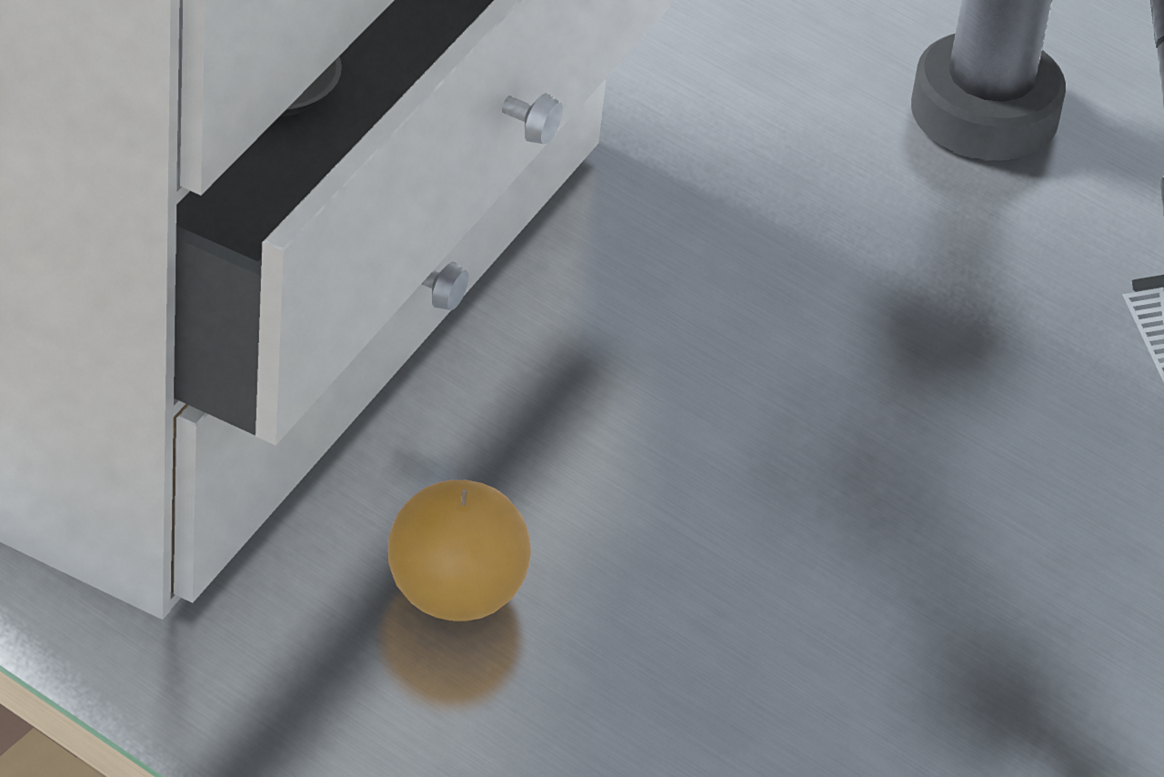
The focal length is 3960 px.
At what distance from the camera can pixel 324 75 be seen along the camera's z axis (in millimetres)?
2203

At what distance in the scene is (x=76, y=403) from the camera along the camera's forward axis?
2050mm

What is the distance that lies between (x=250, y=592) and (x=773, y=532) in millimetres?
295

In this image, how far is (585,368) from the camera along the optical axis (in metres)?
2.29

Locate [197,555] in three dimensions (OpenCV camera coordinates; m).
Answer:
(-0.204, 0.089, 2.103)

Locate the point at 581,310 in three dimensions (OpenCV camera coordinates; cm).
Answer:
(0.0, -4.6, 232.9)

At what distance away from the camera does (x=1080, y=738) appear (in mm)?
2119

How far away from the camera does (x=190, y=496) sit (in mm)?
2069

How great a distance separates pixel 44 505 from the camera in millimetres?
2117

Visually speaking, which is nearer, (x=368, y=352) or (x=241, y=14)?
(x=241, y=14)

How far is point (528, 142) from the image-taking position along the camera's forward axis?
2168mm

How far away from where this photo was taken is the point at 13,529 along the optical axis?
2145 mm

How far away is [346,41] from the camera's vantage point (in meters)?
2.01

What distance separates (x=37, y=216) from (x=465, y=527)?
290mm

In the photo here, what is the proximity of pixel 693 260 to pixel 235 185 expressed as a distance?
1.111ft

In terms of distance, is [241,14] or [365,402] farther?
[365,402]

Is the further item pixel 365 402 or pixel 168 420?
pixel 365 402

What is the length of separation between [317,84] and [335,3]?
0.23 m

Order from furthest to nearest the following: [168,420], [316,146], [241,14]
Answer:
[316,146] > [168,420] > [241,14]

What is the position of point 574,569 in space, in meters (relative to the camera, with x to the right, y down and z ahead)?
(-0.004, 0.099, 2.178)

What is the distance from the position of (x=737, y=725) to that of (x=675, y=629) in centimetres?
7.4

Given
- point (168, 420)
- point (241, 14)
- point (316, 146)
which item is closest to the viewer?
point (241, 14)

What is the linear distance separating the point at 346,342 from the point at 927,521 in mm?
379
